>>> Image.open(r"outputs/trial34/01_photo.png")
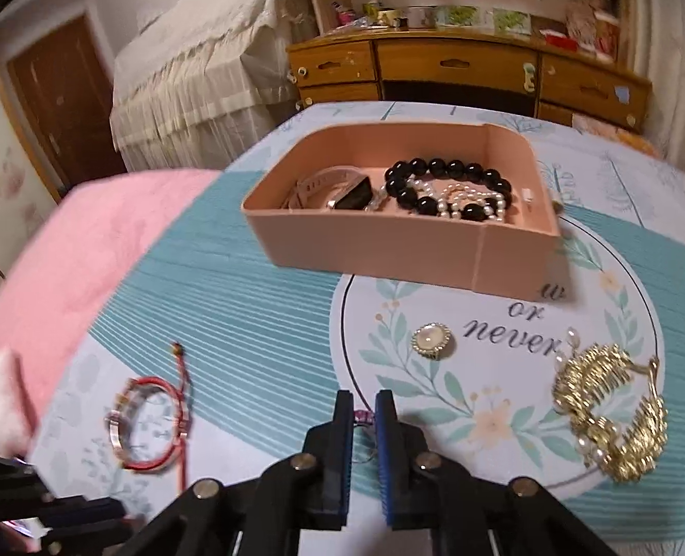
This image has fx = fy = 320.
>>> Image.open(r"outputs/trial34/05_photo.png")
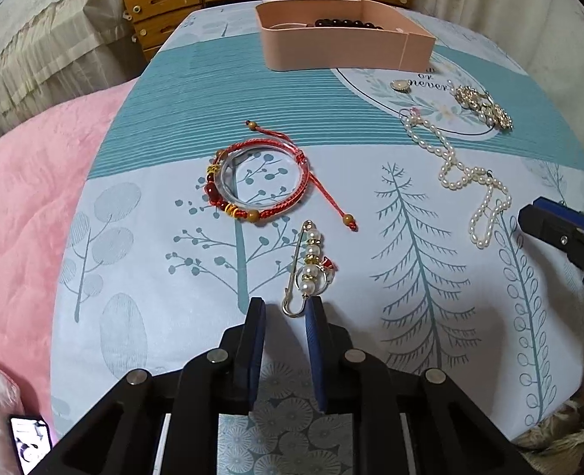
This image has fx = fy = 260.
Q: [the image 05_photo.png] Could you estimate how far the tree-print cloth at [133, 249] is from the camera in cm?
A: About 14.4 centimeters.
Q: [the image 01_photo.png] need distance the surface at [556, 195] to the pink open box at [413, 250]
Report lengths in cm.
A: About 15.5 centimeters.
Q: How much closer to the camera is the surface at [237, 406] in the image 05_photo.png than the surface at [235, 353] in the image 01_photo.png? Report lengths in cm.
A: 11.1 centimeters.
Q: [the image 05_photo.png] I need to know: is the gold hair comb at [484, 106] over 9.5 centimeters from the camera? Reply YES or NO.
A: YES.
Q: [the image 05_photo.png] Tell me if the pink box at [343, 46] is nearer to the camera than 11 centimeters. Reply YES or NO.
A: NO.
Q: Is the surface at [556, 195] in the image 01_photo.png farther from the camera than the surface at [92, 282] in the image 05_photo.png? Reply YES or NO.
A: YES.
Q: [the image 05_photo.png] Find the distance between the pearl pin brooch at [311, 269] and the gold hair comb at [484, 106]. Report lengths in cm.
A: About 24.2 centimeters.
